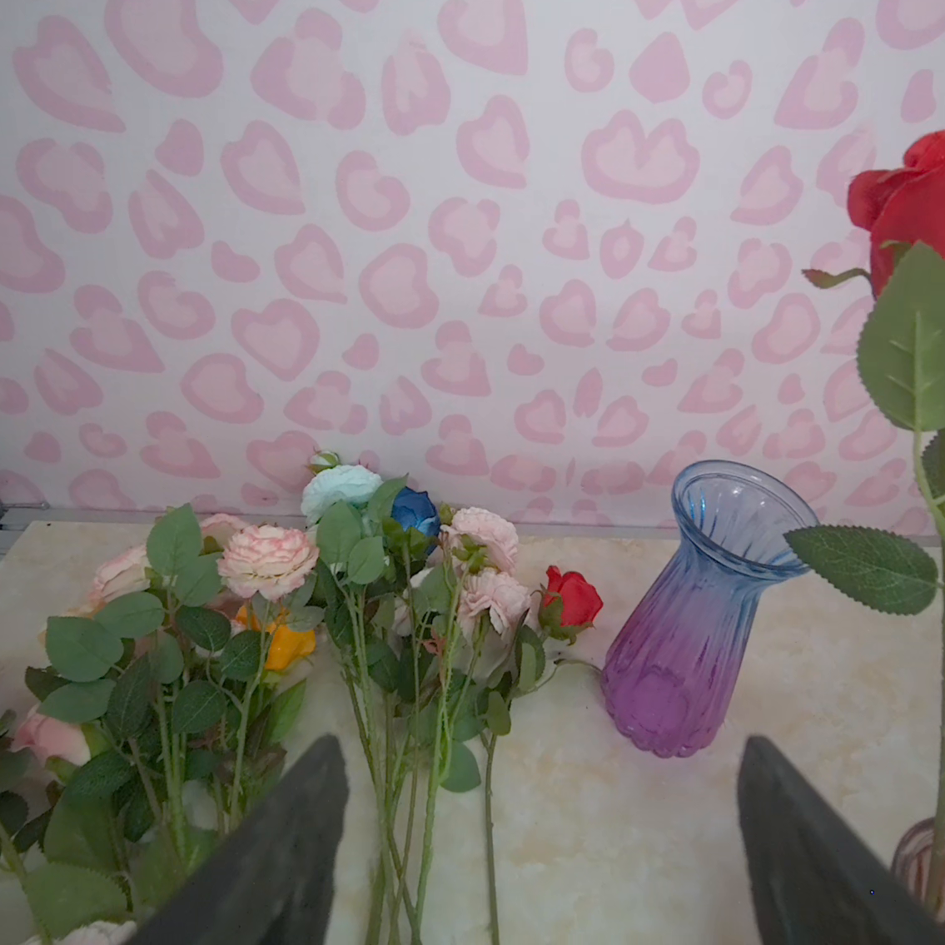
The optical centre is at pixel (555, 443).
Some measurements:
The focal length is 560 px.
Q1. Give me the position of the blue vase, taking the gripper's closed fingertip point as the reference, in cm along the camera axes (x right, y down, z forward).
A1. (10.0, 10.1, 31.8)

